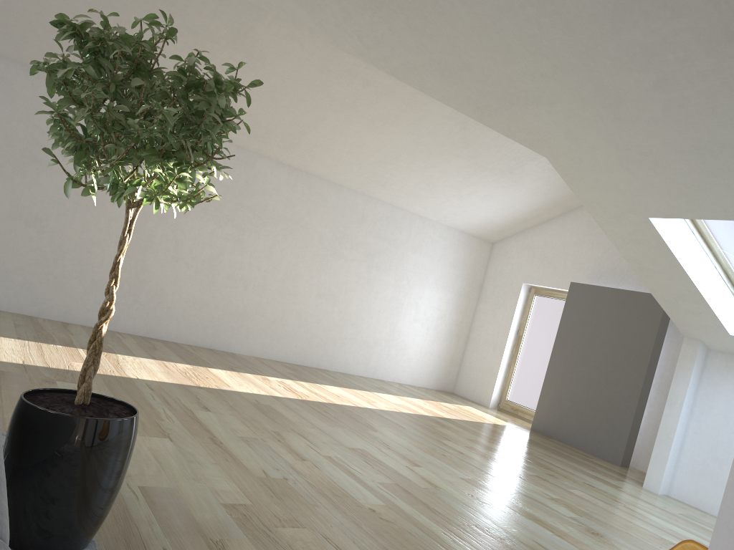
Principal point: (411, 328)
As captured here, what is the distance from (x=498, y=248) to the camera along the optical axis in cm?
1121

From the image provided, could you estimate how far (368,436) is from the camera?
231 inches

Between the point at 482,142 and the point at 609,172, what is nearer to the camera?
the point at 609,172

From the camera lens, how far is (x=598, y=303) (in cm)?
885

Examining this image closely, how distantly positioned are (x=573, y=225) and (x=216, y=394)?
20.6 ft

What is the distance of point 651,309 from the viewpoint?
8161 millimetres

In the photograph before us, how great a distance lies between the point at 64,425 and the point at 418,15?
3817 millimetres

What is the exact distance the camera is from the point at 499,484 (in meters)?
5.36

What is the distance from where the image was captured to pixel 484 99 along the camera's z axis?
16.9 feet

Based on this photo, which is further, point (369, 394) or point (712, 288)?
point (369, 394)

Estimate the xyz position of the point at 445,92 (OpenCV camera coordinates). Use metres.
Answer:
(0.29, -1.99, 5.37)

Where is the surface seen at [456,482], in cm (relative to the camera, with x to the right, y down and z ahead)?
(36, 123, 505)

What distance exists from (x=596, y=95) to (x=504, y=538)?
9.88ft

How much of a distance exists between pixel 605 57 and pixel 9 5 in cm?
583

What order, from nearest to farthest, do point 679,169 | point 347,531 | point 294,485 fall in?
point 347,531, point 294,485, point 679,169

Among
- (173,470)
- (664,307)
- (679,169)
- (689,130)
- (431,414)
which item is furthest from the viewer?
(431,414)

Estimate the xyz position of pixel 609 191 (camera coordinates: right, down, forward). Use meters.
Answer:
(1.65, -1.13, 5.30)

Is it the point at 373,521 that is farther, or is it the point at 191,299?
the point at 191,299

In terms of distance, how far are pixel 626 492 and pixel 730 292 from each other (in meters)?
2.24

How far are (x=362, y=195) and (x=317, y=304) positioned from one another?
5.92 ft

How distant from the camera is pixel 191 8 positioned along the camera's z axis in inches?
244

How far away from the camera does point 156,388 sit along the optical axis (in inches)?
217

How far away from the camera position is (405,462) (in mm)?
5254
